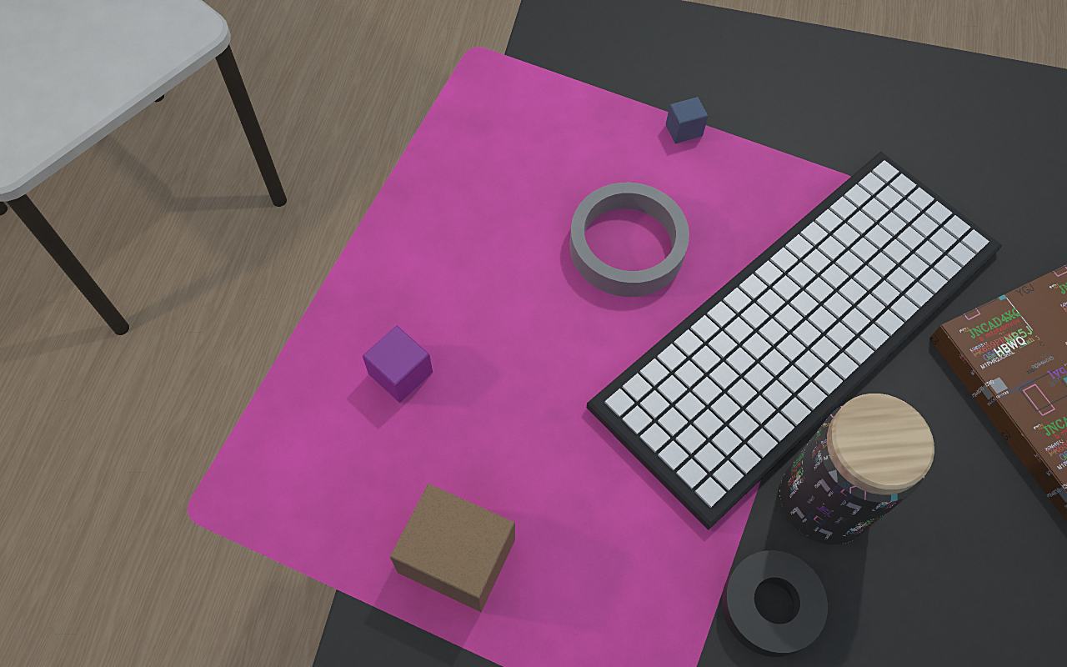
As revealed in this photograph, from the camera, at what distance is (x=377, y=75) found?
6.730 feet

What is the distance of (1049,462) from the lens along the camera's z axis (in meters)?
0.720

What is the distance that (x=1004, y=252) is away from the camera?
0.828m

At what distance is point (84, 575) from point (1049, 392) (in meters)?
1.441

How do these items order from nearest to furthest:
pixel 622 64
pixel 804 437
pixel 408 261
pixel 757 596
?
1. pixel 757 596
2. pixel 804 437
3. pixel 408 261
4. pixel 622 64

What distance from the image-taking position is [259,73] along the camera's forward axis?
6.720ft

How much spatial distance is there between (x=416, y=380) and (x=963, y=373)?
1.409ft

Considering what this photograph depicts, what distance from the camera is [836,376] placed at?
29.74 inches

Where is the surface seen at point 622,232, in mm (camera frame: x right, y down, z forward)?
(76, -86, 831)

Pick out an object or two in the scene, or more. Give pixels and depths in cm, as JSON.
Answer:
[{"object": "cube", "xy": [398, 363], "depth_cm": 73.3}, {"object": "block", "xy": [686, 120], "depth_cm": 84.8}]

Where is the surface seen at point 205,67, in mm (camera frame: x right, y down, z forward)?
(-691, -561, 2054)

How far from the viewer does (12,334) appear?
5.806 ft

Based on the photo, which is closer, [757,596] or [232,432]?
[757,596]

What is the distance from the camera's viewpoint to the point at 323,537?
710 mm

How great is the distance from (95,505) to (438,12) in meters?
1.229

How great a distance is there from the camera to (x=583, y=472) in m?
0.735

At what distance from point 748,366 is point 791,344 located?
0.040 m

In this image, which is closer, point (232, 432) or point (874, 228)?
point (232, 432)
